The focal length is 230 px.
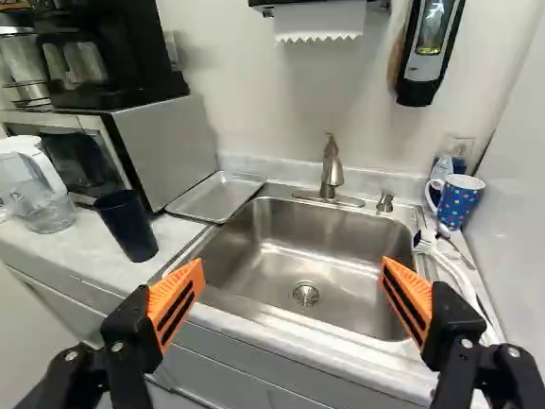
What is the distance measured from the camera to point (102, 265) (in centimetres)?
61.1

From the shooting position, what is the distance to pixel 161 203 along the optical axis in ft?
2.503

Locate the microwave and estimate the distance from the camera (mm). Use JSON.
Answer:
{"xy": [169, 150], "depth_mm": 762}

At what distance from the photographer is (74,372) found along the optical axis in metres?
0.097

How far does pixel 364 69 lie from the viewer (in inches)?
26.59

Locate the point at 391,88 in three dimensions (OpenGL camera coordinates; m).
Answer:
(0.362, 0.353, -0.669)

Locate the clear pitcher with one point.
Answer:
(43, 191)

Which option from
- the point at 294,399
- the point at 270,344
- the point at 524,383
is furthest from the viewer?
the point at 294,399

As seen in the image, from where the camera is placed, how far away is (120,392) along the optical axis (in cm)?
8.8

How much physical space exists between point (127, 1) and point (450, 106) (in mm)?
904

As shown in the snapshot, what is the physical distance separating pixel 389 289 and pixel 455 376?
0.075m

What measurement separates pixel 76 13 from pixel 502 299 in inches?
44.39

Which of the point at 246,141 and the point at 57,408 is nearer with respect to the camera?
the point at 57,408

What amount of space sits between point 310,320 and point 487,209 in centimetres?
51.4

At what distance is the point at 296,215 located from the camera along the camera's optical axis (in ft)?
2.746

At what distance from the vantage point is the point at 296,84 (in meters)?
0.771

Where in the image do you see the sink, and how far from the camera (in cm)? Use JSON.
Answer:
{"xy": [248, 280], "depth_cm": 77.6}

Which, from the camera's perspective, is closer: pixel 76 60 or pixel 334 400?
pixel 334 400

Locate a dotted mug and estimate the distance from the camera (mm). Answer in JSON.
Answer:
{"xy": [457, 200], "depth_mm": 572}

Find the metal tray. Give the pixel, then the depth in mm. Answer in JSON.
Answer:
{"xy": [215, 196], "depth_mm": 855}

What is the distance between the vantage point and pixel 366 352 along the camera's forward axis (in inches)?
14.68

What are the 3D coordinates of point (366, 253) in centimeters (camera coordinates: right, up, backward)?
(33.1, -17.4, -76.6)

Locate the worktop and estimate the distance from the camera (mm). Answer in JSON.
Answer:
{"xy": [78, 253], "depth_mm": 657}
